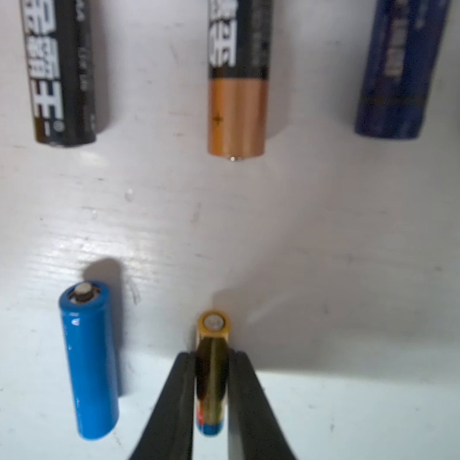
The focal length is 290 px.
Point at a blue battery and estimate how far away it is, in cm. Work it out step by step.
Pixel: (88, 361)
Opposite edges: (68, 363), (115, 358)
Size in pixels = √((115 - 68)² + (363 - 358)²) = 47 px
Real size ≈ 1.4 cm
Depth = focal length × real size / size in pixels = 290 × 1.4 / 47 = 8.6 cm
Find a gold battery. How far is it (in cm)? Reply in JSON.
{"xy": [212, 325], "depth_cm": 8.6}
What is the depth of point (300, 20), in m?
0.066
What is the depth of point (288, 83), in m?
0.071
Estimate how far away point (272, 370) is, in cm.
9.7
